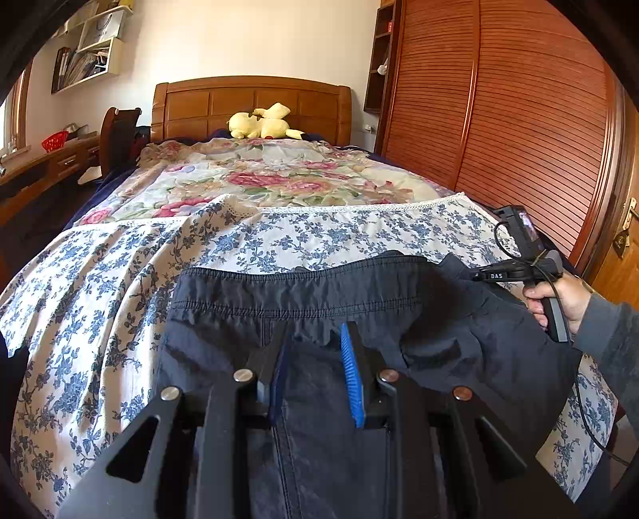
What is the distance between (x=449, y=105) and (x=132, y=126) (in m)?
1.67

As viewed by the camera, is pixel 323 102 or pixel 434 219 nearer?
pixel 434 219

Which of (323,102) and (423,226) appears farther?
(323,102)

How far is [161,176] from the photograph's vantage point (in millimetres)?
796

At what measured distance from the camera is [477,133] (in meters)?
0.81

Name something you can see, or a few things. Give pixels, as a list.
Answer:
- dark jacket (360,302)

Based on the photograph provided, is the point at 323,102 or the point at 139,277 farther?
the point at 323,102

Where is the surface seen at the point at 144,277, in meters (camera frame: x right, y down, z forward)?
(-0.249, 0.017, 0.289)

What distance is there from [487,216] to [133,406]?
916 millimetres

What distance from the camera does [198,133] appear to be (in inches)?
51.93

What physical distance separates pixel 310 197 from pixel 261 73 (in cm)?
139.6

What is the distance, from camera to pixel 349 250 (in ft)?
1.52

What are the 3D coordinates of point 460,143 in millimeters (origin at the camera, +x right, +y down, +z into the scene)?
(679, -579, 918)

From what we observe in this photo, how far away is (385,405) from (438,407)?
1.8 centimetres

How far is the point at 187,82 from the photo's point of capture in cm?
114.6

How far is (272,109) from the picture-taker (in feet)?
4.42

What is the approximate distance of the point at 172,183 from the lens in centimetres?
72.1

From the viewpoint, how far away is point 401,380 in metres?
0.07
